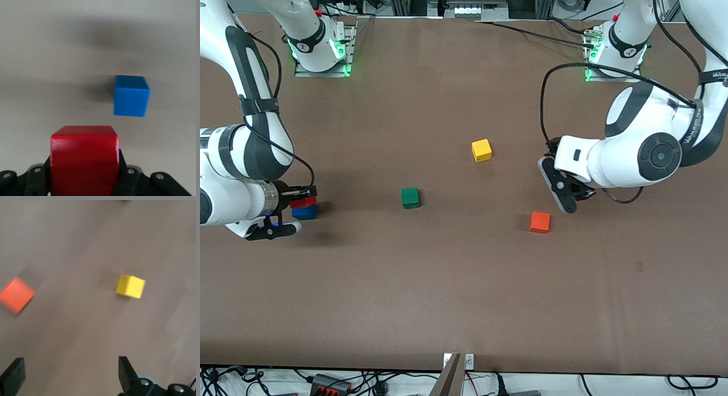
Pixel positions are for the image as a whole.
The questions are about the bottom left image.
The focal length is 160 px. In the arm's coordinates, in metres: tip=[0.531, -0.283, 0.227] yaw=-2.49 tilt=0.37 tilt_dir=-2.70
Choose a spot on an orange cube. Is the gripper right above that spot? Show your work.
Orange cube: pixel (16, 295)
Going straight down, the gripper lands at: (44, 311)
Error right in the image ≈ -0.057 m
Error up in the image ≈ 0.049 m
Image right, in the arm's axes = (cos(yaw), sin(yaw)) = (cos(-2.49), sin(-2.49)) = (-0.795, -0.606)
Image up, in the arm's axes = (-sin(yaw), cos(yaw)) = (0.606, -0.795)
Move = error right × image right + error up × image up = -0.057 × (-0.795, -0.606) + 0.049 × (0.606, -0.795) = (0.075, -0.004) m
New position = tip + move = (0.531, -0.283) + (0.075, -0.004) = (0.606, -0.287) m
Distance to move = √(0.075² + (-0.004)²) = 0.075 m
Lined up (within 0.02 m)? 0.075 ≥ 0.02, so no
